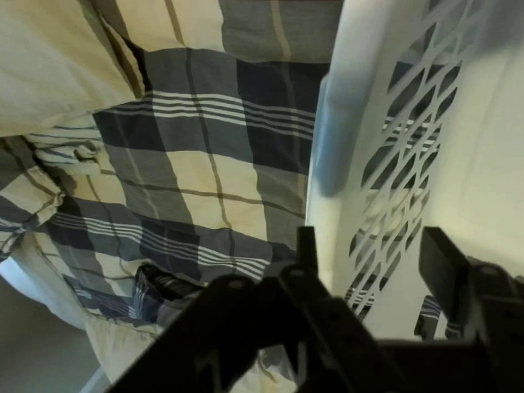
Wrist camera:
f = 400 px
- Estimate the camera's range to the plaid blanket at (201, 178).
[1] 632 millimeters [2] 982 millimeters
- [1]
